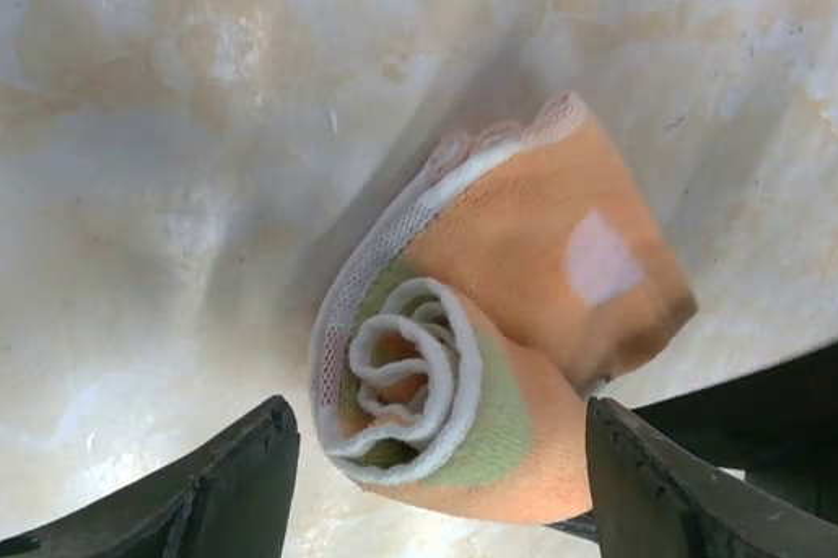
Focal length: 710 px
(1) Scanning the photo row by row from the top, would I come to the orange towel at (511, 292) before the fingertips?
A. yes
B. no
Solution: A
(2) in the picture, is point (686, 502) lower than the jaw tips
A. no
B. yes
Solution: B
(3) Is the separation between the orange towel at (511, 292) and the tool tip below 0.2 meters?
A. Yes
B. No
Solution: A
